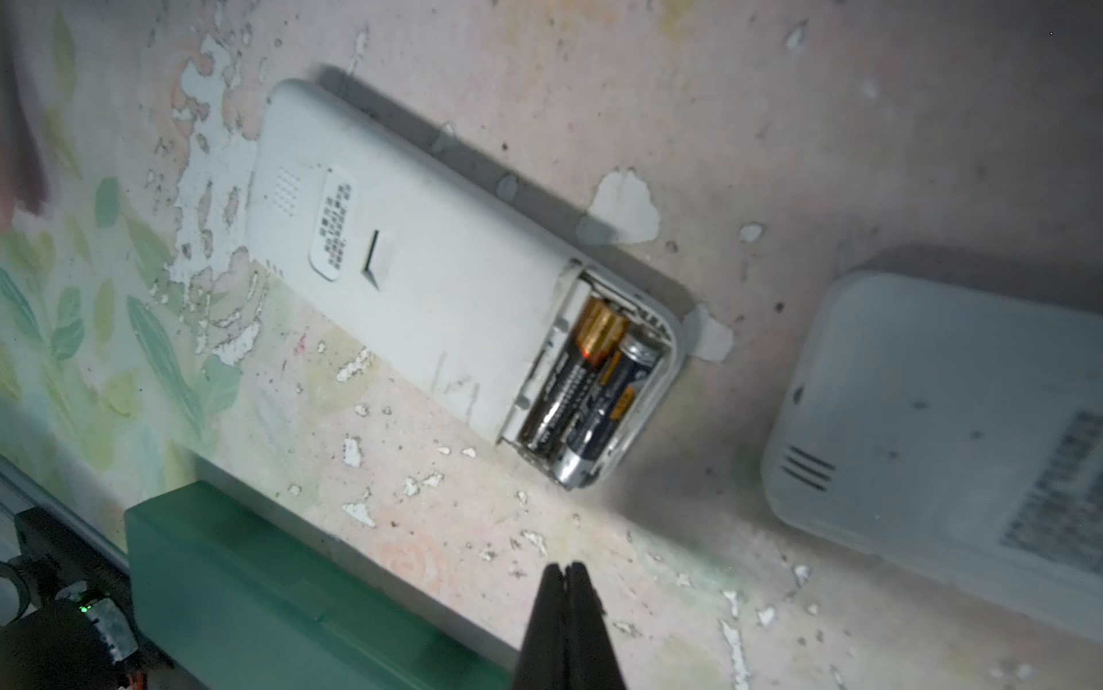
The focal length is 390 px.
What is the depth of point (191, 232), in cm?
15.4
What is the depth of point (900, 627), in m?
0.10
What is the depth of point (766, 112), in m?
0.08
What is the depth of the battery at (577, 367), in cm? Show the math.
Physical size ≈ 4.2 cm
Edge pixels: (532, 451), (611, 308)
Size in pixels = √((611 − 532)² + (451 − 308)²) = 163 px
Distance from the camera = focal length × physical size / size in pixels = 390 × 4.2 / 163 = 10.0 cm
